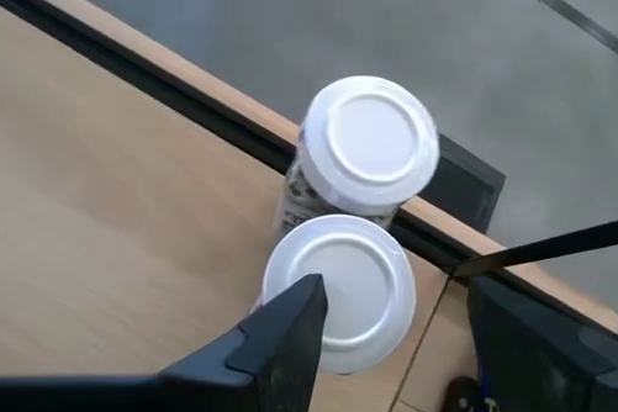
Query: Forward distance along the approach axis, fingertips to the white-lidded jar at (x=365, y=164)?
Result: 0.027 m
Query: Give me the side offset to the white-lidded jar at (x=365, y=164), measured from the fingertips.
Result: Left 0.009 m
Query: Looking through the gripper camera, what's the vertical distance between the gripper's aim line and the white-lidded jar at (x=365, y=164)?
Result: Up 0.029 m
